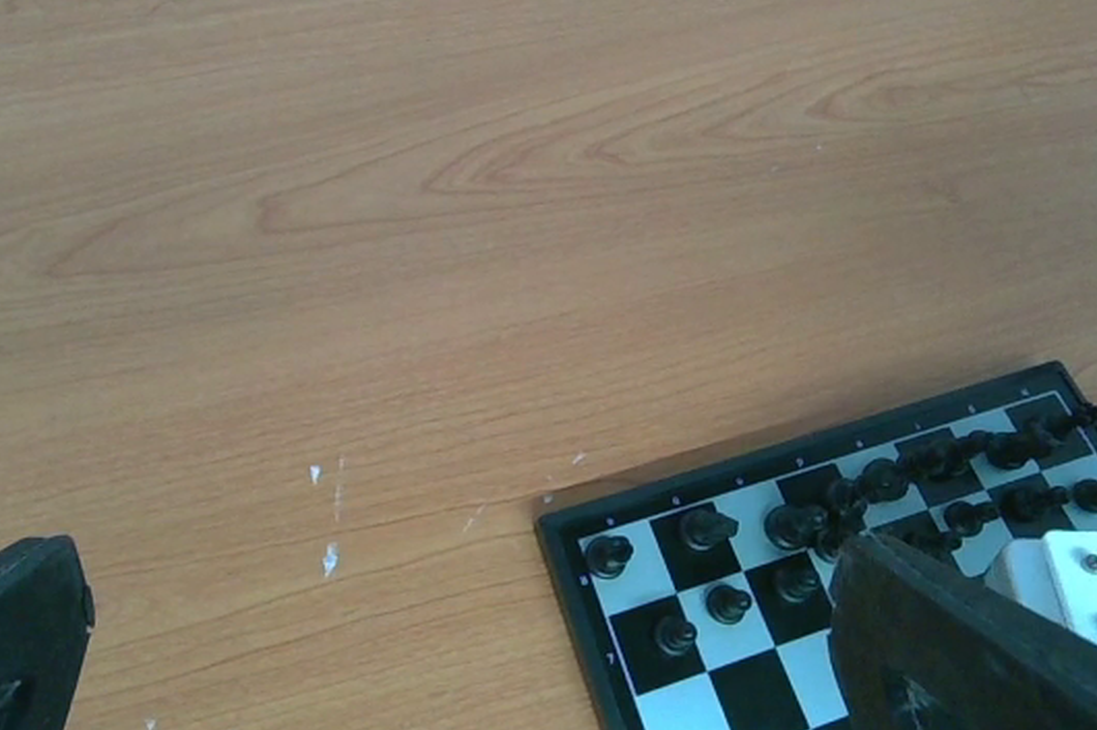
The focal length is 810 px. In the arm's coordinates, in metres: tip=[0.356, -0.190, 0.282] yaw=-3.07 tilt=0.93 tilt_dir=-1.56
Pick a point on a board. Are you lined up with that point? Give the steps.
Board: at (742, 710)
Where the gripper would land if lowered vertically: (402, 687)
Offset right in the image ≈ 0.135 m
Offset up in the image ≈ -0.009 m
Image right, in the arm's axes = (cos(yaw), sin(yaw)) = (cos(-3.07), sin(-3.07)) = (-0.997, -0.072)
Image up, in the arm's axes = (-sin(yaw), cos(yaw)) = (0.072, -0.997)
Move = offset right × image right + offset up × image up = 0.135 × (-0.997, -0.072) + (-0.009) × (0.072, -0.997) = (-0.135, -0.001) m
Target = tip + move = (0.356, -0.190) + (-0.135, -0.001) = (0.221, -0.191) m
Length of the move = √((-0.135)² + (-0.001)²) = 0.135 m
Lined up (within 0.02 m)? 0.135 ≥ 0.02, so no
